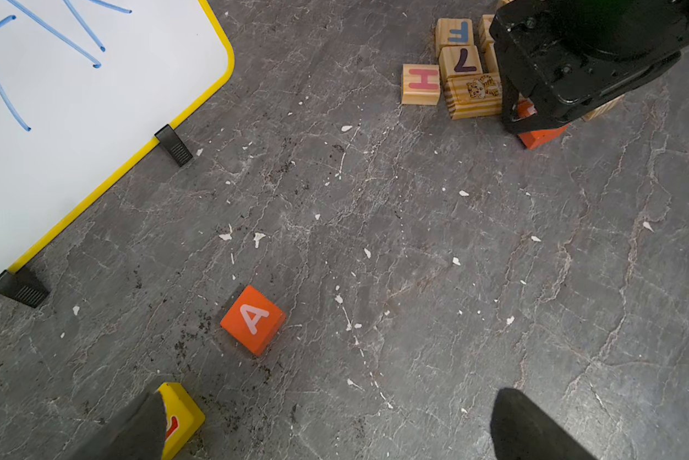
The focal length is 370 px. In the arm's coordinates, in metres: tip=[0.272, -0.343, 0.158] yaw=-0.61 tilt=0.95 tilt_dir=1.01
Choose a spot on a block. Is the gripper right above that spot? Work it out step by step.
Block: at (252, 319)
Going straight down, the gripper lands at: (343, 413)
Gap right in the picture ≈ -0.056 m
Gap up in the picture ≈ 0.050 m
Picture right, in the arm's axes = (cos(yaw), sin(yaw)) = (cos(-0.61), sin(-0.61)) = (0.820, -0.573)
Picture up, in the arm's axes = (-sin(yaw), cos(yaw)) = (0.573, 0.820)
Move = gap right × picture right + gap up × picture up = -0.056 × (0.820, -0.573) + 0.050 × (0.573, 0.820) = (-0.017, 0.073) m
Goal = tip + move = (0.272, -0.343) + (-0.017, 0.073) = (0.255, -0.270) m
Length of the move = √((-0.017)² + 0.073²) = 0.075 m
Lined up (within 0.02 m)? 0.075 ≥ 0.02, so no
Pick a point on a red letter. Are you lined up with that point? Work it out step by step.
Red letter: at (181, 415)
Going straight down, the gripper lands at: (343, 413)
Gap right in the picture ≈ -0.092 m
Gap up in the picture ≈ -0.001 m
Picture right, in the arm's axes = (cos(yaw), sin(yaw)) = (cos(-0.61), sin(-0.61)) = (0.820, -0.573)
Picture up, in the arm's axes = (-sin(yaw), cos(yaw)) = (0.573, 0.820)
Move = gap right × picture right + gap up × picture up = -0.092 × (0.820, -0.573) + (-0.001) × (0.573, 0.820) = (-0.076, 0.052) m
Goal = tip + move = (0.272, -0.343) + (-0.076, 0.052) = (0.196, -0.291) m
Length of the move = √((-0.076)² + 0.052²) = 0.092 m
Lined up (within 0.02 m)? 0.092 ≥ 0.02, so no
